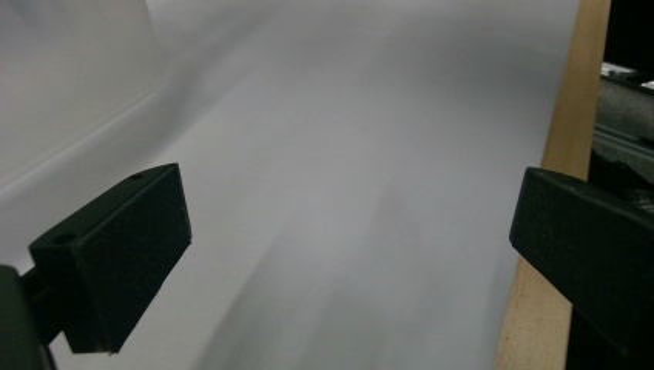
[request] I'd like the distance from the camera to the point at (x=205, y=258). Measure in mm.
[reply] The point at (x=205, y=258) sits about 137 millimeters away.
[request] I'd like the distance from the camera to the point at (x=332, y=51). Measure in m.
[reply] Maybe 0.228 meters.
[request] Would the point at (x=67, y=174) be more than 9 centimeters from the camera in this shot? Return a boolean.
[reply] true
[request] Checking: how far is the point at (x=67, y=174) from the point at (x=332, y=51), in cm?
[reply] About 16.9 centimeters apart.
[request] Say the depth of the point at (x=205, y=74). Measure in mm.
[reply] The point at (x=205, y=74) sits about 206 millimeters away.
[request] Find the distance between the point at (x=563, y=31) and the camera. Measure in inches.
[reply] About 10.2 inches.
